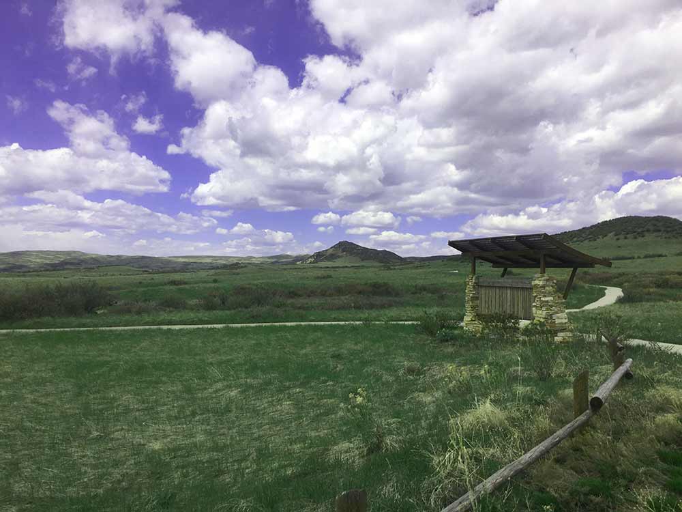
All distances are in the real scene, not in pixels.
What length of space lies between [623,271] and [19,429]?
6335 cm

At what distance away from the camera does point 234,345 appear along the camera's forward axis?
1883cm

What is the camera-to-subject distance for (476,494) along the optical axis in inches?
153

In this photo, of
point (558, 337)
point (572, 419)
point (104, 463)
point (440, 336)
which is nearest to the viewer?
point (572, 419)

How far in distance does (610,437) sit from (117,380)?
47.0 ft

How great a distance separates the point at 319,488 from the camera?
544 cm

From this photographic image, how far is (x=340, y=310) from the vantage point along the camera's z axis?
32.1 m

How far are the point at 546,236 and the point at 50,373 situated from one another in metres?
17.9

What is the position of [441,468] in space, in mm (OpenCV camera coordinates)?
(1206, 2547, 4910)

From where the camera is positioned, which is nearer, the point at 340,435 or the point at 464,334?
the point at 340,435

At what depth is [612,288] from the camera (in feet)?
142

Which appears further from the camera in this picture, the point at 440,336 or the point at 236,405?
the point at 440,336

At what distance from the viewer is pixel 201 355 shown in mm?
17266

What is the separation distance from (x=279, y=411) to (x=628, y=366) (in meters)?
7.45

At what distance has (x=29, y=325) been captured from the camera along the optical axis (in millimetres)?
25922

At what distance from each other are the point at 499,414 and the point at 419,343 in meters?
10.4

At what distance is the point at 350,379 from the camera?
12.4 meters

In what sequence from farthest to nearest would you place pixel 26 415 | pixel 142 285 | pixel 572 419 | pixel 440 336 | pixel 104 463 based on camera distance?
pixel 142 285
pixel 440 336
pixel 26 415
pixel 104 463
pixel 572 419

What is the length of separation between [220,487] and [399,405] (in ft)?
14.4

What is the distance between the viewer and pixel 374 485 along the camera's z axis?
521cm

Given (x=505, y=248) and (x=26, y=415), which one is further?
(x=505, y=248)

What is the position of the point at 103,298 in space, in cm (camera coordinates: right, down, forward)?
(-2004, 359, 3453)

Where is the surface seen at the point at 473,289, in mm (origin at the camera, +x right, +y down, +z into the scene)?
(5429, 1354, 16766)
